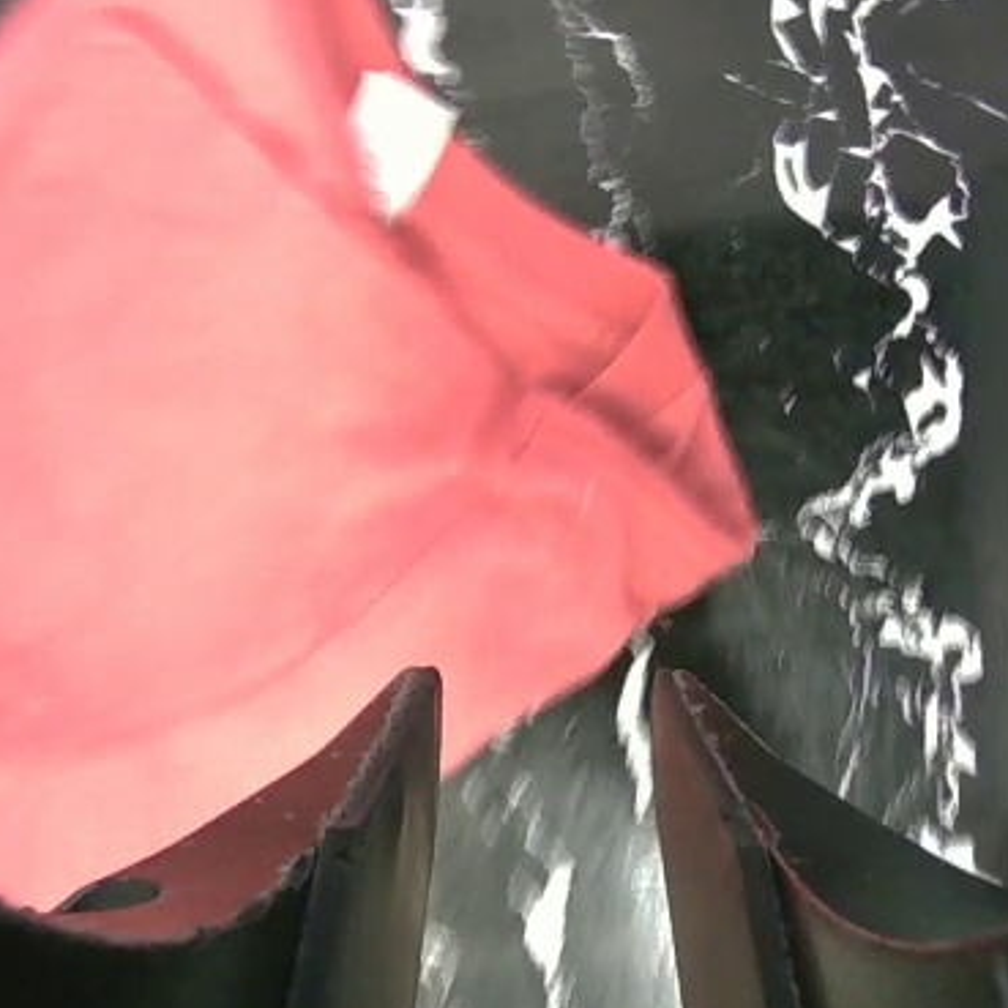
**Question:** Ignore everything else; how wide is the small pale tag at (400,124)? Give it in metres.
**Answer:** 0.027

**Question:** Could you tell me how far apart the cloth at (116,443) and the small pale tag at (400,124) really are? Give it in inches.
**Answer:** 4.9

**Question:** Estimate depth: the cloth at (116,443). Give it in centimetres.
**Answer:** 31.7

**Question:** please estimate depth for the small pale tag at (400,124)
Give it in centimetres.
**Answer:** 30.4

